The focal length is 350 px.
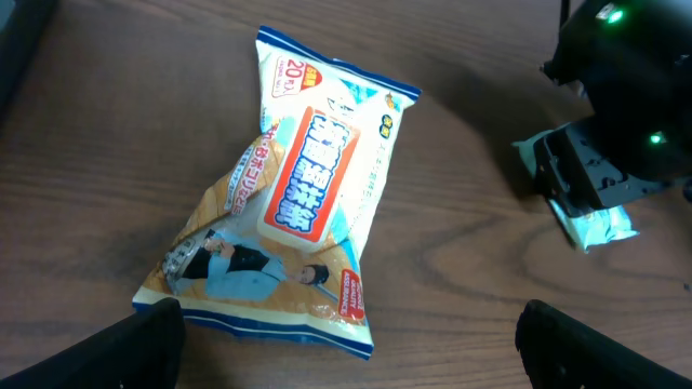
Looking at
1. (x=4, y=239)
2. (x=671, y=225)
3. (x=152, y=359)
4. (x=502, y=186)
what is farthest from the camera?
(x=671, y=225)

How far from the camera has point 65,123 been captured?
0.785ft

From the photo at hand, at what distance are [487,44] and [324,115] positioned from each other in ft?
0.95

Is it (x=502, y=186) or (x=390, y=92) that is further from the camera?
(x=502, y=186)

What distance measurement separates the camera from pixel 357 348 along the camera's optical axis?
205 millimetres

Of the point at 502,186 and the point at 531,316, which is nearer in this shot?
the point at 531,316

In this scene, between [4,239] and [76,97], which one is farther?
[76,97]

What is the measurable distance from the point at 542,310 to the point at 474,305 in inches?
7.94

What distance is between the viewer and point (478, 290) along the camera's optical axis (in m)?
0.28

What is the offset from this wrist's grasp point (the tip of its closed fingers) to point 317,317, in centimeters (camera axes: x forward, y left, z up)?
(10.3, 1.7, -3.6)

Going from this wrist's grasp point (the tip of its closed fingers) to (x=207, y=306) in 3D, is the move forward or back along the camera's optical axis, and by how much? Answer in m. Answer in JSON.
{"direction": "forward", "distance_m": 0.096}

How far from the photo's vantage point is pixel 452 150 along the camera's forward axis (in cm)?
33.2

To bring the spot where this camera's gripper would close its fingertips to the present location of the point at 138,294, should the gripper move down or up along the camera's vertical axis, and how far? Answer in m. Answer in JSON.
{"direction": "down", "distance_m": 0.021}

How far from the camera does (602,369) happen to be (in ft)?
0.21

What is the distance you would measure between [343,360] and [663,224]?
1.249 ft

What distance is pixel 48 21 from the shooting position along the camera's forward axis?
0.27 meters

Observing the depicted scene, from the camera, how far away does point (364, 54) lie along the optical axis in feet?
1.16

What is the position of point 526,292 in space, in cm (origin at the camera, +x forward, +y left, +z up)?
(28.9, -14.7, -8.1)

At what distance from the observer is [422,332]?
24.9 centimetres

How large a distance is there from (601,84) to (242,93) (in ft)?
0.87

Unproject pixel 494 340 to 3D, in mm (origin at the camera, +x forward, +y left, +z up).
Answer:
(262, -110, -110)

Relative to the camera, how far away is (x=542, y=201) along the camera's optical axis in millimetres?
338

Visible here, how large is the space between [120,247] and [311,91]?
0.517 ft

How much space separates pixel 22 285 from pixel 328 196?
0.18m

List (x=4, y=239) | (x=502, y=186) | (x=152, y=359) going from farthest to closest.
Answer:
(x=502, y=186) → (x=4, y=239) → (x=152, y=359)

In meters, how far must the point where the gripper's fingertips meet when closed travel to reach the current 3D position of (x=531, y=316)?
0.05

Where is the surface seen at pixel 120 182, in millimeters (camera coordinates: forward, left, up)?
(234, 153, 9)
